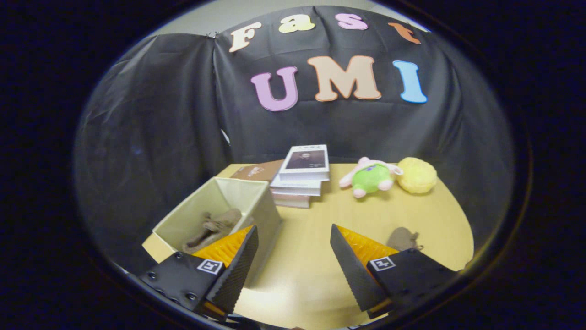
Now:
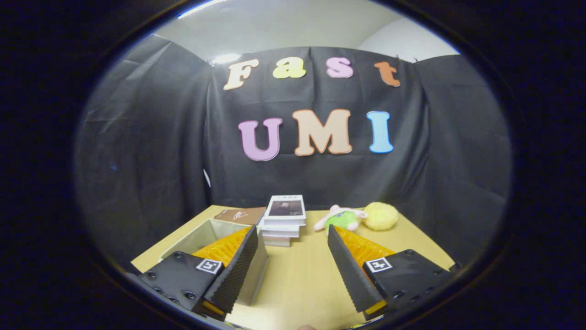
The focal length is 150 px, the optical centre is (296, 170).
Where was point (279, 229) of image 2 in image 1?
[296, 185]
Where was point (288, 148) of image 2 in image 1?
[307, 94]
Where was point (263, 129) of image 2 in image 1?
[277, 78]
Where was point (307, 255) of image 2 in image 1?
[328, 220]
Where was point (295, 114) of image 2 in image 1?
[310, 61]
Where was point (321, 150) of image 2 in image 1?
[346, 95]
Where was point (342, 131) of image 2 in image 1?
[367, 76]
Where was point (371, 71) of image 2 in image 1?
[387, 27]
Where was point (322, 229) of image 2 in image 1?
[349, 187]
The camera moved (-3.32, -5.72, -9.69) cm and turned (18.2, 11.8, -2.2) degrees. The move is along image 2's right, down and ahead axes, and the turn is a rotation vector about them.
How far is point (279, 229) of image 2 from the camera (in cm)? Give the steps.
Match in image 1: (296, 185)
Lens distortion: too large to triangulate
Depth: about 52.3 cm
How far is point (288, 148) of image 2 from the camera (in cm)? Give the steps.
Match in image 1: (307, 94)
Lens distortion: too large to triangulate
Depth: about 94.6 cm
